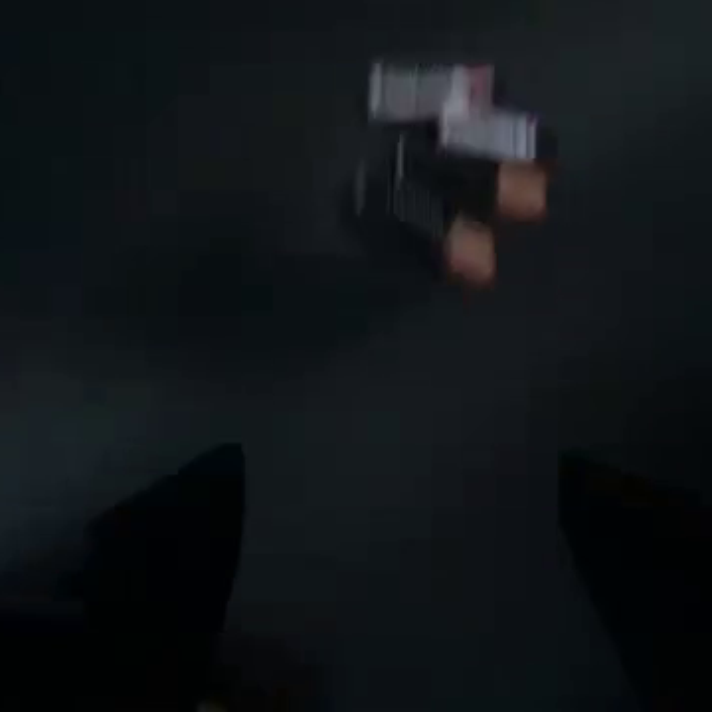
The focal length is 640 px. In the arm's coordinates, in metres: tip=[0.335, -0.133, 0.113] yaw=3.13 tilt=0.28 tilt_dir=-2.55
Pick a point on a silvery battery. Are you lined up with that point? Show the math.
Silvery battery: at (418, 91)
Spot straight below the gripper: (297, 358)
Gap right in the image ≈ 0.036 m
Gap up in the image ≈ 0.083 m
Image right, in the arm's axes = (cos(yaw), sin(yaw)) = (cos(3.13), sin(3.13)) = (-1.000, 0.012)
Image up, in the arm's axes = (-sin(yaw), cos(yaw)) = (-0.012, -1.000)
Move = gap right × image right + gap up × image up = 0.036 × (-1.000, 0.012) + 0.083 × (-0.012, -1.000) = (-0.037, -0.083) m
Target = tip + move = (0.335, -0.133) + (-0.037, -0.083) = (0.298, -0.216) m
Length of the move = √((-0.037)² + (-0.083)²) = 0.091 m
Lined up (within 0.02 m)? 0.091 ≥ 0.02, so no
